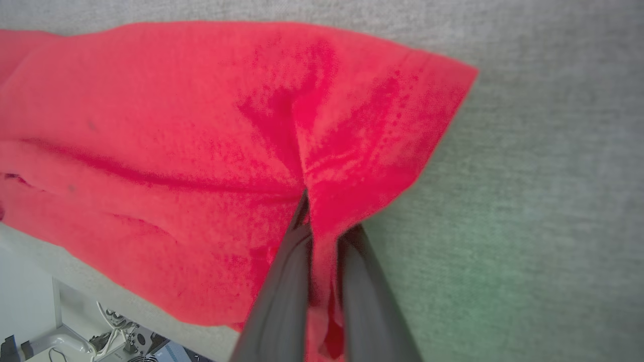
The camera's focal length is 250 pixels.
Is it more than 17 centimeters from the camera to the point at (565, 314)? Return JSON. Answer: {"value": false}
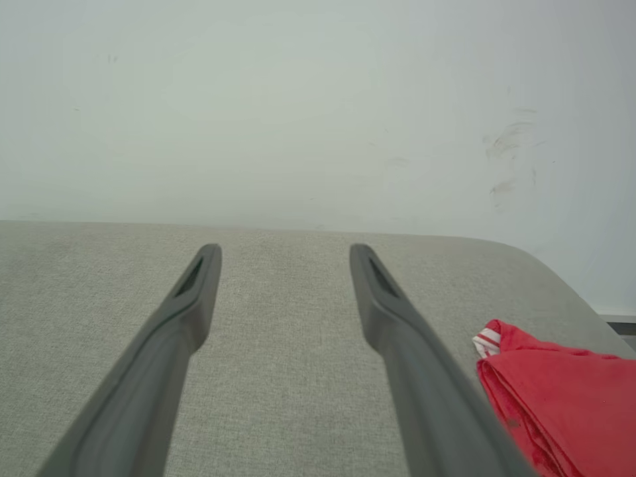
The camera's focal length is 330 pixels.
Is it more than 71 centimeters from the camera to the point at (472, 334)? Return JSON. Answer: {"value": false}
